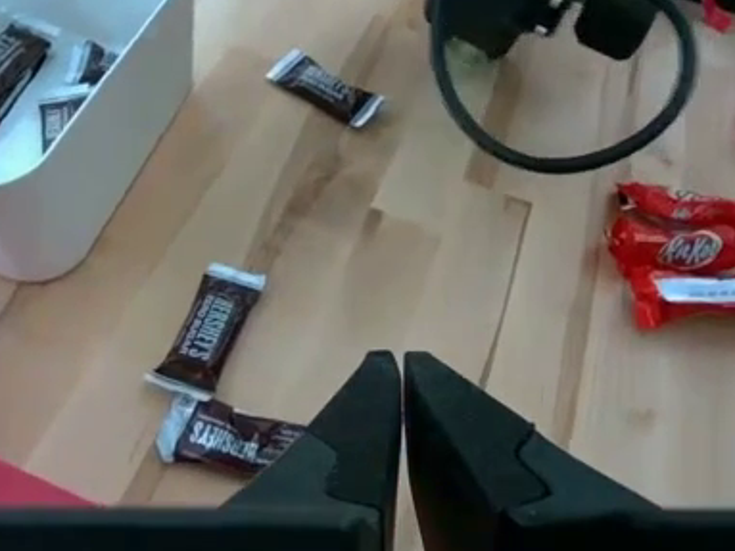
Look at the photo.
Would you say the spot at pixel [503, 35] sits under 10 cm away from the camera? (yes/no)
no
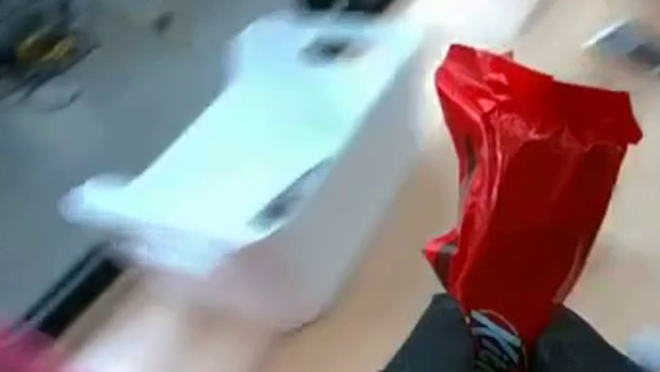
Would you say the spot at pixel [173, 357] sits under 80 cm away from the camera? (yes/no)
yes
